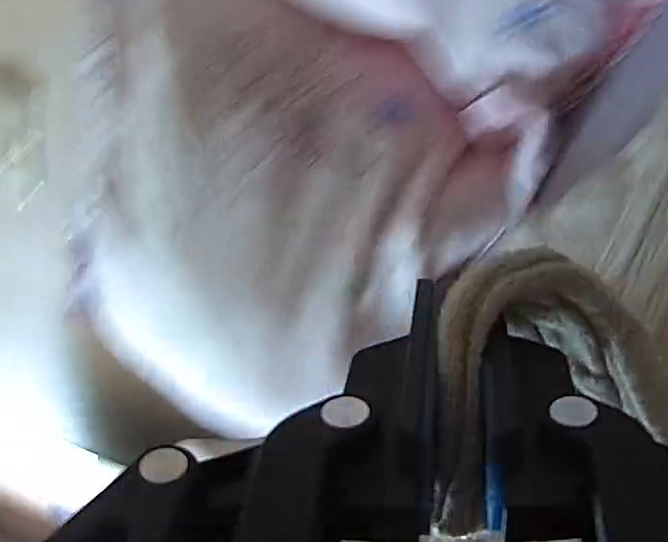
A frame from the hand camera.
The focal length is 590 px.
When you look at this photo, can you tell me which of the two, the spot at (x=591, y=328) or the spot at (x=474, y=225), is positioned farther away from the camera that took it? the spot at (x=474, y=225)
Which object lies further away from the lens, the spot at (x=317, y=507) or the spot at (x=222, y=111)? the spot at (x=222, y=111)
What is the direct line distance between the spot at (x=434, y=150) and the spot at (x=474, y=225)? I need it in centimetres. 5.1 centimeters
Give an estimate of the distance between the spot at (x=591, y=328) and the spot at (x=317, y=507). I need it in centimetres. 6.7 centimeters
Range to the spot at (x=560, y=167)? I need it in centimetres. 27.7 centimeters
Length of the straight line joining the spot at (x=222, y=111) and the spot at (x=184, y=99)? I need it in centimetres. 2.5 centimeters
